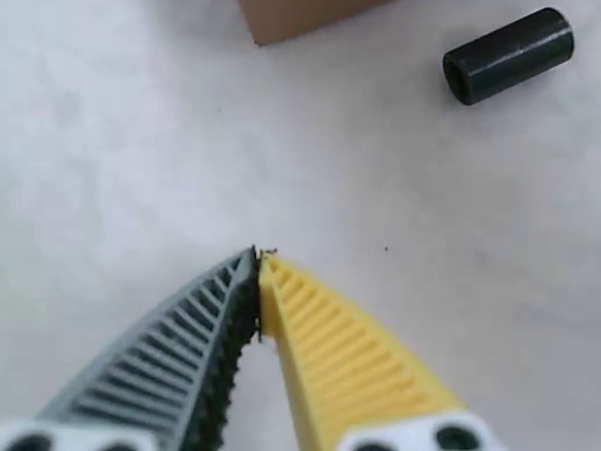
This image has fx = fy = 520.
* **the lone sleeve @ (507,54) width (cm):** 1.8
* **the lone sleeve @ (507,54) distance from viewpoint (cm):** 15.7
